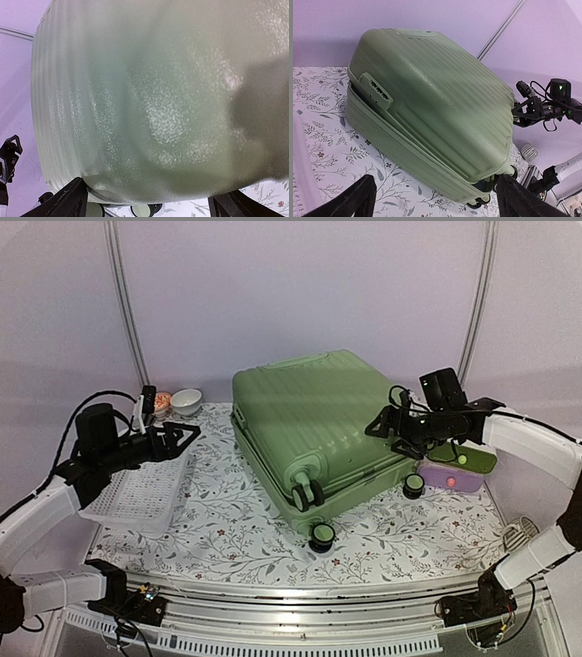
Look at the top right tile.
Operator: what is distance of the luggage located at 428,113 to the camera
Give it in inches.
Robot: The luggage located at 428,113 sits about 10.0 inches away.
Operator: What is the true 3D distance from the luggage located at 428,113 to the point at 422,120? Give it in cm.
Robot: Approximately 1.9 centimeters.
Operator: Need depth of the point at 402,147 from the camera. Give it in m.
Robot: It's roughly 0.303 meters from the lens.
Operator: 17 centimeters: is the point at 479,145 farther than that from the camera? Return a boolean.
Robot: True
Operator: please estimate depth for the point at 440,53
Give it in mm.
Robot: Roughly 359 millimeters.
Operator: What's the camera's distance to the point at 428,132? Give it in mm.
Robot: Somewhere near 266 millimeters.
